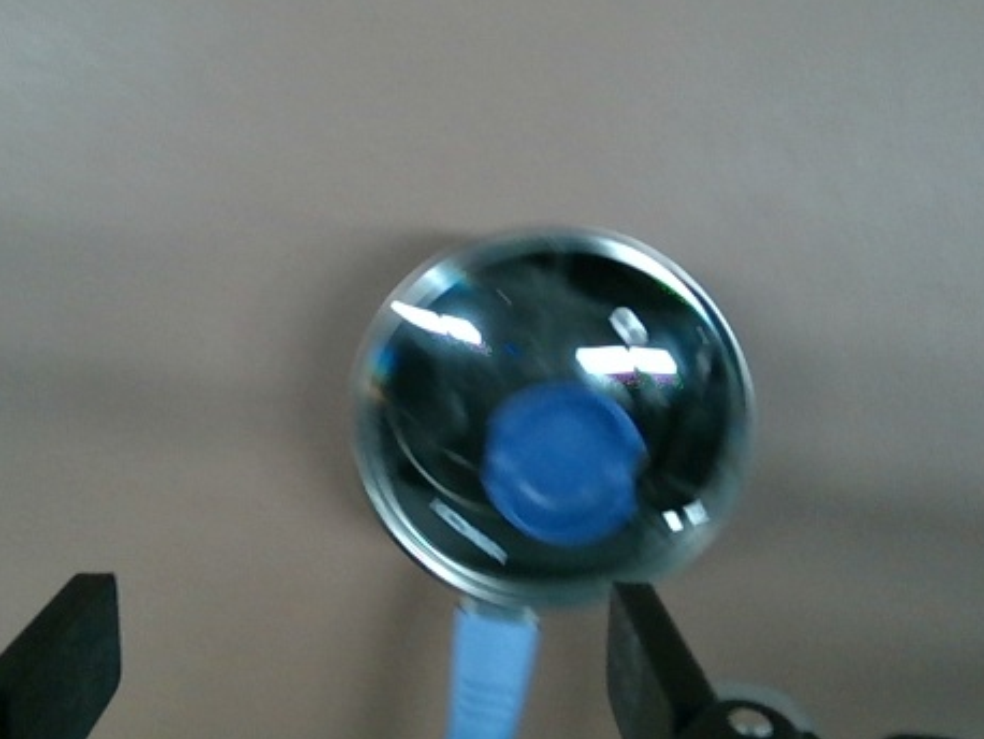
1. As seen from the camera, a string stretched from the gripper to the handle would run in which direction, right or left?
right
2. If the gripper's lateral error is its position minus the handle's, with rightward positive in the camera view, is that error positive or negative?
negative
